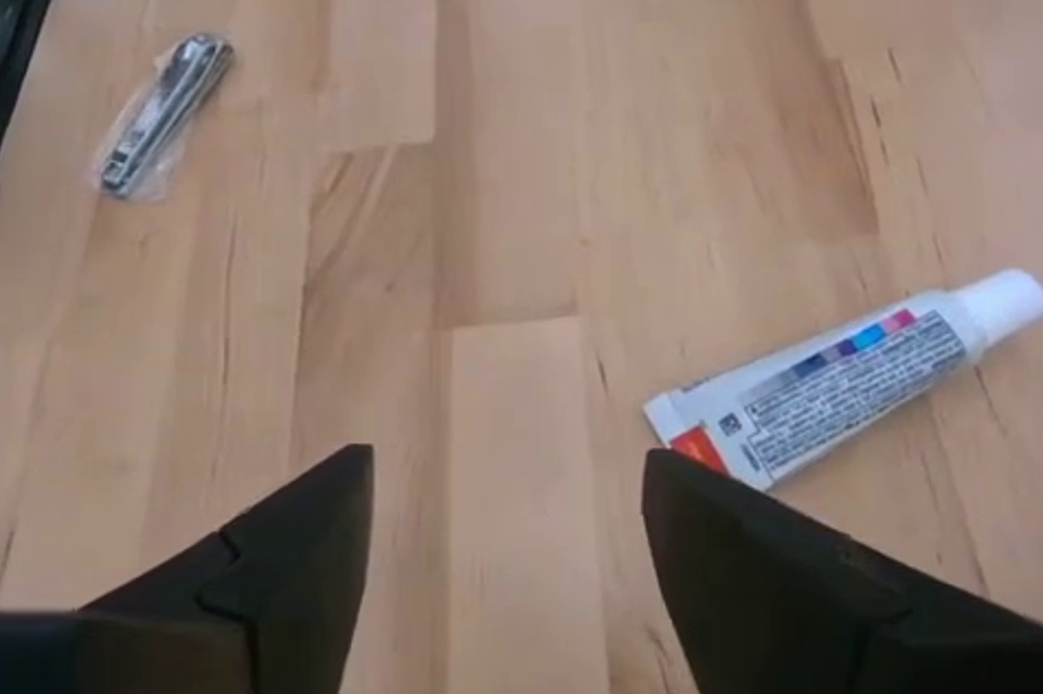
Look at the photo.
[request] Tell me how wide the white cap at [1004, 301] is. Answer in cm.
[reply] 1.4
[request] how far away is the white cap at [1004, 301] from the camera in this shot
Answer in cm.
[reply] 18.0
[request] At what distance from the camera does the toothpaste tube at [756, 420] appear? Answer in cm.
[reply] 18.7
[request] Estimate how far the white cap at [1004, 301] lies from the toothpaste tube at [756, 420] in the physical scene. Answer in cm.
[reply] 6.8
